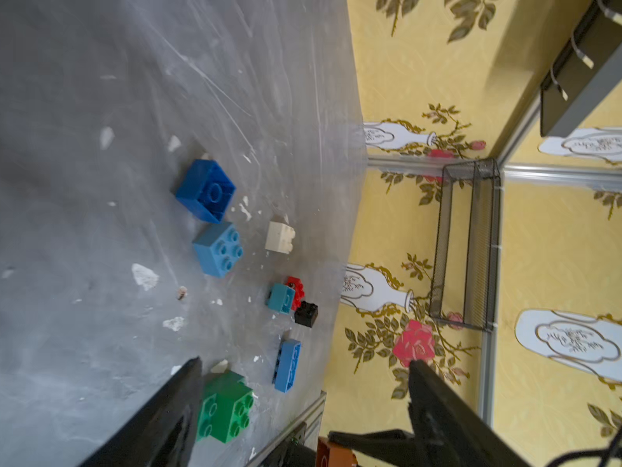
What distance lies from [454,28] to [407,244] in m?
0.544

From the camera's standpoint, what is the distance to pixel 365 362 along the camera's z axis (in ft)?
2.608

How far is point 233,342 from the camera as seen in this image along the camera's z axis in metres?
0.275

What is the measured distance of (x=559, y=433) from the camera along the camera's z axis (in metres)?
0.646

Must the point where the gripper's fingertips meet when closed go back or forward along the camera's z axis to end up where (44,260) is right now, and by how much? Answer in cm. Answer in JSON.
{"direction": "forward", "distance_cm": 1.9}

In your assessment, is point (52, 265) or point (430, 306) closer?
point (52, 265)

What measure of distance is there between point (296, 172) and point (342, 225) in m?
0.343

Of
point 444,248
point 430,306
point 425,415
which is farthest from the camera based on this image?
point 444,248

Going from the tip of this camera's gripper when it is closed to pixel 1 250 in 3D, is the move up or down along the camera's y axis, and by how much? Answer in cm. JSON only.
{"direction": "up", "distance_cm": 4.1}

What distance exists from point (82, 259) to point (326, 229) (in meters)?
0.448

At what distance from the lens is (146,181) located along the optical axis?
0.513 ft

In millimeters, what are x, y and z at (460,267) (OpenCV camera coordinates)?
(444, 93, 799)

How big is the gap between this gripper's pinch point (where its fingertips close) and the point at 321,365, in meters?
0.652

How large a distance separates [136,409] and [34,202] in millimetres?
140

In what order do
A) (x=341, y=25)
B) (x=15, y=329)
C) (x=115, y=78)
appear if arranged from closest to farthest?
(x=15, y=329) → (x=115, y=78) → (x=341, y=25)

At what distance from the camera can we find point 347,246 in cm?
77.7

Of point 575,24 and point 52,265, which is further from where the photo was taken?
point 575,24

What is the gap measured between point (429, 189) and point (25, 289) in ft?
3.174

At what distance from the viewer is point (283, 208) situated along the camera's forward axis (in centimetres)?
34.2

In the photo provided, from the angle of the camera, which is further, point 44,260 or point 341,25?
point 341,25

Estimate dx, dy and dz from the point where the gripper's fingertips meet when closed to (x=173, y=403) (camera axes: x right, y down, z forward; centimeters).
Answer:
(-3.6, -0.3, -2.3)

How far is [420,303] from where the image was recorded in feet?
2.651

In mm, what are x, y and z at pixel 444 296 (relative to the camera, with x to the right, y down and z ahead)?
(391, 172, 789)

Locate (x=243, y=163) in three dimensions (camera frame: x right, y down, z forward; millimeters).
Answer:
(-65, -63, 246)

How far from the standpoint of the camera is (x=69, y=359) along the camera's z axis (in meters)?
0.132

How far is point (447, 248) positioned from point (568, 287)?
298 mm

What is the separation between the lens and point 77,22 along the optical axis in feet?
0.369
